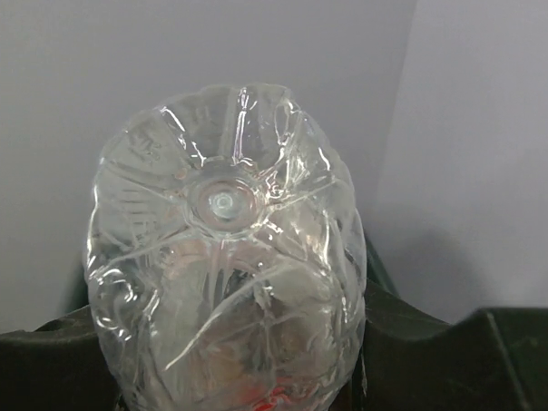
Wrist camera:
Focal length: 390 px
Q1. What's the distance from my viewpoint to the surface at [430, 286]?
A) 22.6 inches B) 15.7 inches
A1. A

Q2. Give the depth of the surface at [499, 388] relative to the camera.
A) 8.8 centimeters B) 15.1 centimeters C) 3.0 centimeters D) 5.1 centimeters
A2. C

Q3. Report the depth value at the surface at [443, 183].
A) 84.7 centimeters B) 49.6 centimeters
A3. B

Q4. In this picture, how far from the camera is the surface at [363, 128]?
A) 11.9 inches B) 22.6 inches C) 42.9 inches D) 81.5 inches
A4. B

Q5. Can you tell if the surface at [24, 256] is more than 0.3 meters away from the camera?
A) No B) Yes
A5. B

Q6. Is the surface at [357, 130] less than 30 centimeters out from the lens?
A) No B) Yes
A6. A

